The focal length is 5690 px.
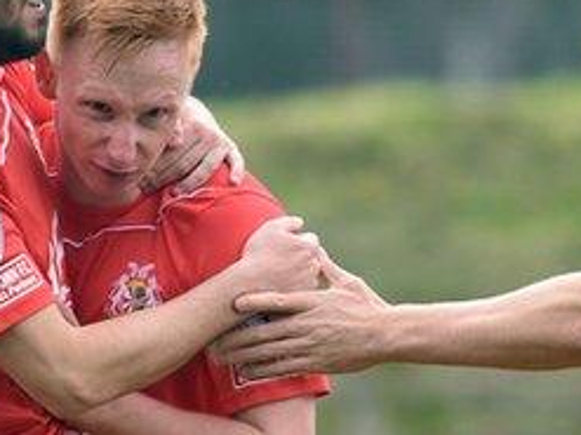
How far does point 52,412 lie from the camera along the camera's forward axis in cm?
1186

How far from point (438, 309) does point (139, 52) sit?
93 cm

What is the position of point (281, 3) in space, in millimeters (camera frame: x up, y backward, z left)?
(1420, -37726, 62)

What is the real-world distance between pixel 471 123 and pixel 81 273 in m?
25.0

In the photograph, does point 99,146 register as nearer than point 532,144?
Yes

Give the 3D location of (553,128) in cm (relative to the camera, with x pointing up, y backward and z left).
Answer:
(59, -3732, -173)

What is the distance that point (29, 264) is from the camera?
458 inches

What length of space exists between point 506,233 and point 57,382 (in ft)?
79.4

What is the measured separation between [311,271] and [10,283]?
3.60 ft

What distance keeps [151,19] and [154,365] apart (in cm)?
77

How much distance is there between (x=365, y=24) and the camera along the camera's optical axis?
38058 millimetres

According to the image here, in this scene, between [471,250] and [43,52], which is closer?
[43,52]

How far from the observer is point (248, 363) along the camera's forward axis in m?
12.3

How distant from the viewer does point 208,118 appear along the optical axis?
12.9 metres

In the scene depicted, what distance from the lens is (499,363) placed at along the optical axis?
1235cm

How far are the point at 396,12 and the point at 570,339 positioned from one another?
25803 millimetres

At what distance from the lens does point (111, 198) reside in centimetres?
1255

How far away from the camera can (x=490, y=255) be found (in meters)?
34.6

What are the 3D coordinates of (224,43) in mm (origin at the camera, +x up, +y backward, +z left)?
(1157, -37827, 438)

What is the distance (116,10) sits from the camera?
39.6ft

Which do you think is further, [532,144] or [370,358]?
[532,144]
